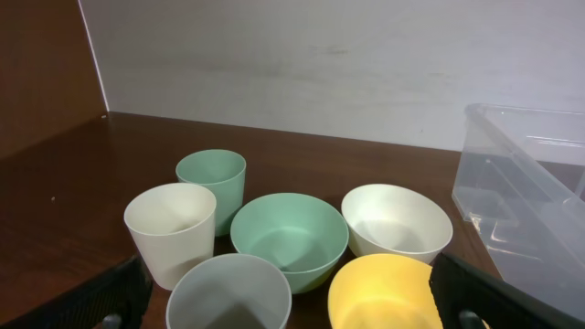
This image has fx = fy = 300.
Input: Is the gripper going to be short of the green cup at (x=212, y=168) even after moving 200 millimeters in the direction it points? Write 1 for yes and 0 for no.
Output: 1
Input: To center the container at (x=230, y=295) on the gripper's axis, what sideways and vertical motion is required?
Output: left by 48 millimeters, down by 118 millimeters
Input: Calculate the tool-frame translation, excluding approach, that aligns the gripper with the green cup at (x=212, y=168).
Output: left by 101 millimeters, down by 95 millimeters
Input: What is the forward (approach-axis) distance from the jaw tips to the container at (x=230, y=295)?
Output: 90 millimeters
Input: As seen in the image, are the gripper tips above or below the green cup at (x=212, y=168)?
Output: below
